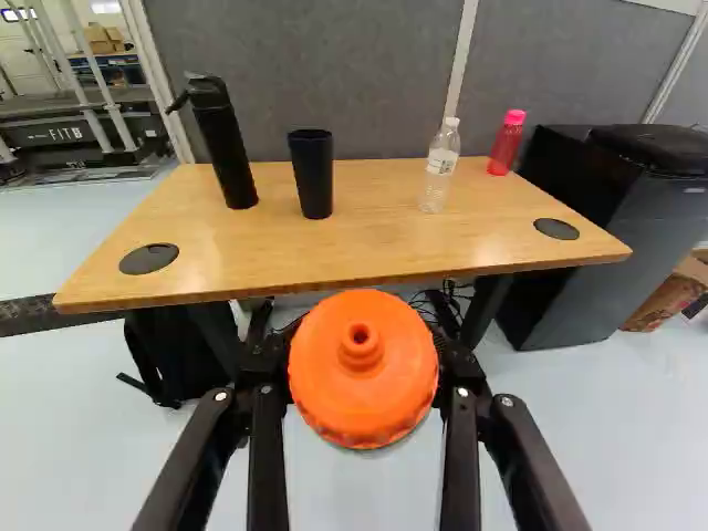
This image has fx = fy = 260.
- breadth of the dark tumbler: 3.0 inches
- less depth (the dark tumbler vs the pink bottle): the dark tumbler
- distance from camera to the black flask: 20.6 inches
